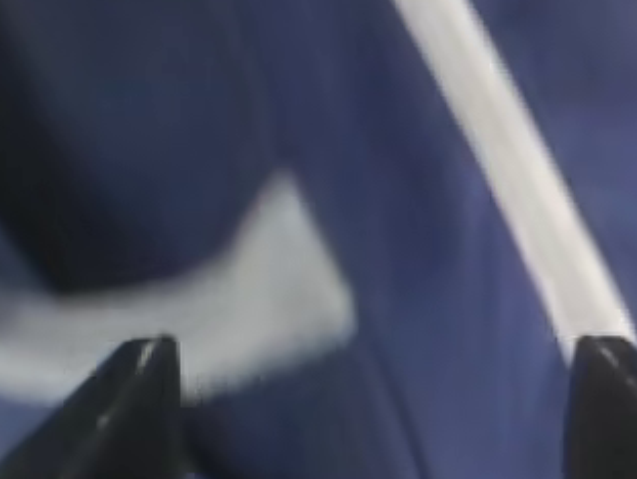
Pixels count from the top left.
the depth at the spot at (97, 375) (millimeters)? 106 millimeters.
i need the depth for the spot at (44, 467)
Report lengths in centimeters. 8.9 centimeters.
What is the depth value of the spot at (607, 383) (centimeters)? 10.5 centimeters.
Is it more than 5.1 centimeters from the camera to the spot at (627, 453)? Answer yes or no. Yes.
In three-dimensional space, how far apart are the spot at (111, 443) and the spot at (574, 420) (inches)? 2.0 inches.
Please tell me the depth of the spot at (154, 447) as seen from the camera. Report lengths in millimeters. 107 millimeters.
